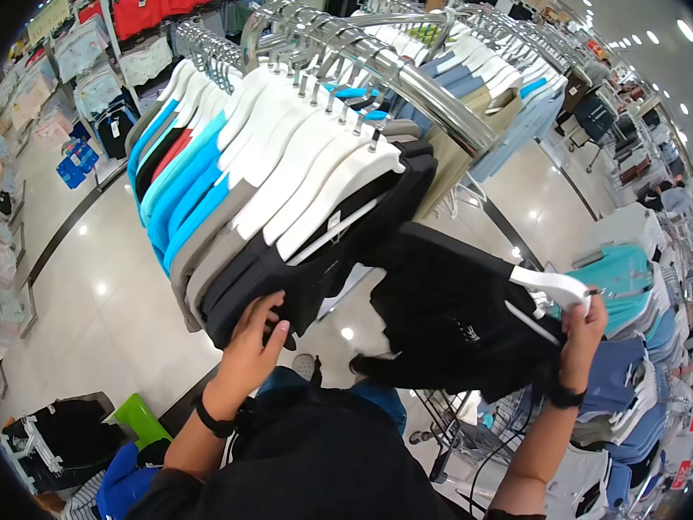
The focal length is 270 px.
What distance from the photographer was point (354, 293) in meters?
1.48

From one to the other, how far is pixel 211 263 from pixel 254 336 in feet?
0.35

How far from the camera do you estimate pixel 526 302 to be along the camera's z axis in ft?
1.08

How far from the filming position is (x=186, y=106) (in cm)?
38.4

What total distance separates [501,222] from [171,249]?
2.12 m

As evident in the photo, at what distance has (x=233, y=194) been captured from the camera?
0.896 ft

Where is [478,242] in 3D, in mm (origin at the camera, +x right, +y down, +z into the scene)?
(957, -127, 1756)

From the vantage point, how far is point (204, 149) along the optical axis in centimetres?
27.7

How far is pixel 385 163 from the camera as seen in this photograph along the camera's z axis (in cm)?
25.9

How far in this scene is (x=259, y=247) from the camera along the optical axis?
26.9 centimetres

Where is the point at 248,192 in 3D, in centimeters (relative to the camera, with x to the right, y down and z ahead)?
(-10.8, -7.4, 27.3)

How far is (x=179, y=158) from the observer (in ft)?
0.89

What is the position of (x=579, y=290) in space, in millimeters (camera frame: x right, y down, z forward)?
(270, 37, 219)

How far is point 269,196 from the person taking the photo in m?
0.27
